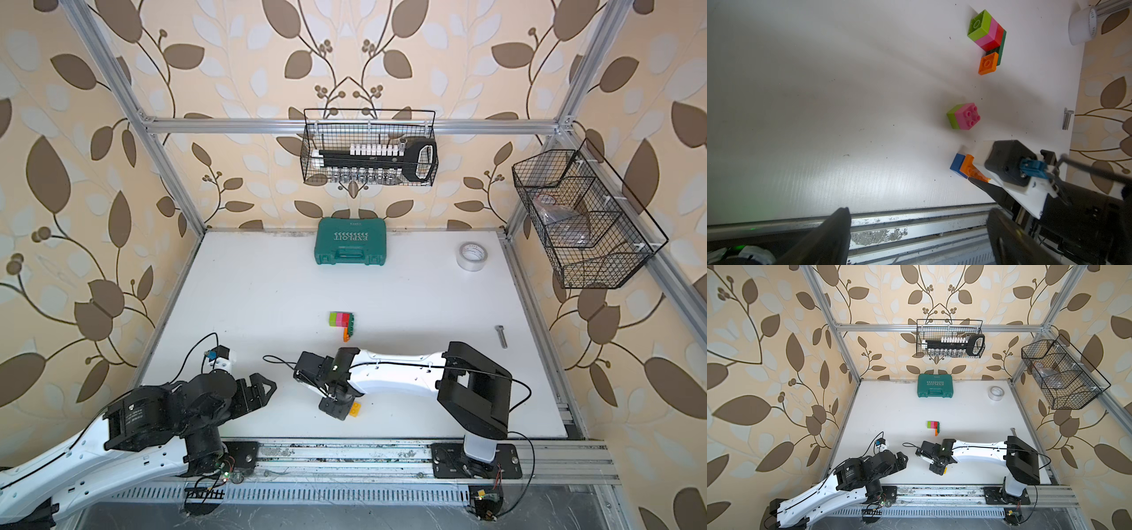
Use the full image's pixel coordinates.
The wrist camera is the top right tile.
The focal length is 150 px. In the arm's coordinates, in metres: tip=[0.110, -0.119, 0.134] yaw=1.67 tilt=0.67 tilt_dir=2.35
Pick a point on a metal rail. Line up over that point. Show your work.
Metal rail: pixel (913, 231)
Spot straight below the gripper: (869, 165)
Gap right in the picture ≈ 0.066 m
Gap up in the picture ≈ -0.112 m
Picture right, in the arm's axes = (cos(yaw), sin(yaw)) = (cos(1.67), sin(1.67)) = (-0.099, 0.995)
Picture up, in the arm's axes = (-sin(yaw), cos(yaw)) = (-0.995, -0.099)
Move = gap right × picture right + gap up × picture up = 0.066 × (-0.099, 0.995) + (-0.112) × (-0.995, -0.099) = (0.105, 0.077) m
Target = tip + move = (0.110, -0.119) + (0.105, 0.077) = (0.215, -0.042) m
Distance to move = √(0.105² + 0.077²) = 0.130 m
Lined up before the move (within 0.02 m)? 0.130 ≥ 0.02, so no
